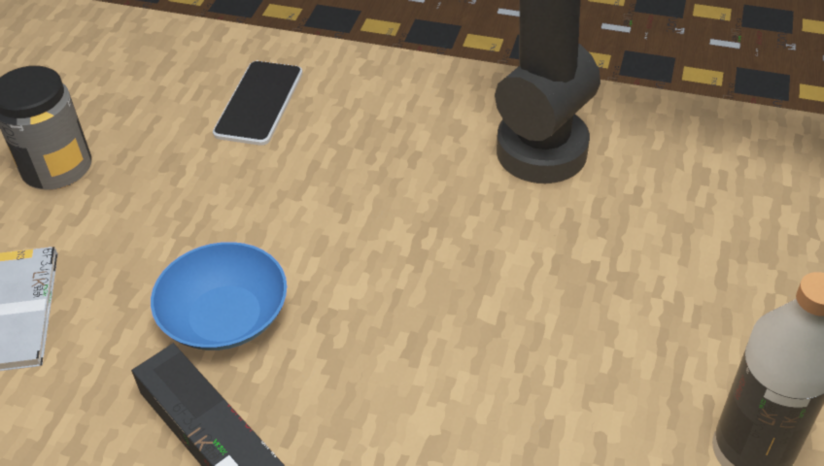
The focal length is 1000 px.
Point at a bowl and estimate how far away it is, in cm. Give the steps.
Pixel: (219, 295)
Opposite edges: (152, 296), (285, 296)
Size in the image = 285 - 152 = 133 px
Real size ≈ 12.8 cm
Depth = focal length * real size / size in the image = 1000 * 12.8 / 133 = 96.2 cm
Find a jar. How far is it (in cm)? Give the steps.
Pixel: (42, 128)
Opposite edges: (19, 68), (61, 187)
Size in the image = sqrt((61 - 19)^2 + (187 - 68)^2) = 126 px
Real size ≈ 13.4 cm
Depth = focal length * real size / size in the image = 1000 * 13.4 / 126 = 106.3 cm
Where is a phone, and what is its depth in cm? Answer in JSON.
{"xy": [257, 103], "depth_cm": 119.4}
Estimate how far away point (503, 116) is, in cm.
107.1
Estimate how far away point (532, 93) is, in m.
1.020
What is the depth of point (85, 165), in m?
1.119
